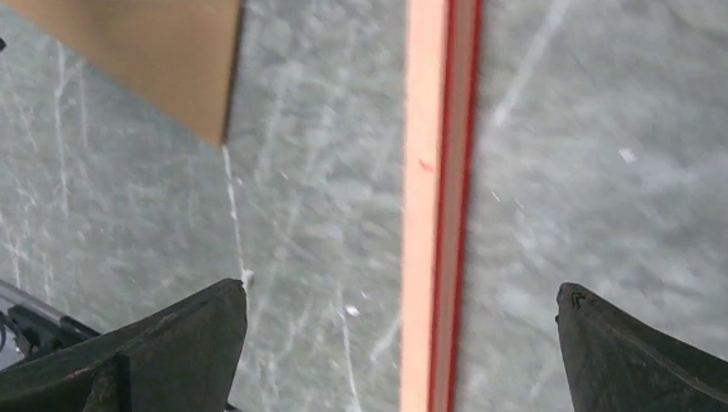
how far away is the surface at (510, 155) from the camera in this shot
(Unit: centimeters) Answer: It's about 22.0 cm away.
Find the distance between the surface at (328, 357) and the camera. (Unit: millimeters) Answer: Approximately 336 mm.
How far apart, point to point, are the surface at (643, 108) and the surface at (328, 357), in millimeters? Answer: It's about 231 mm.
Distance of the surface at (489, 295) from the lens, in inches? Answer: Close to 9.8 in.
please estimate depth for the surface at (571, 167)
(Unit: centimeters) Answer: Roughly 20.6 cm.
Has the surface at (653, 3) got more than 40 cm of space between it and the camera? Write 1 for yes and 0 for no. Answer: 0
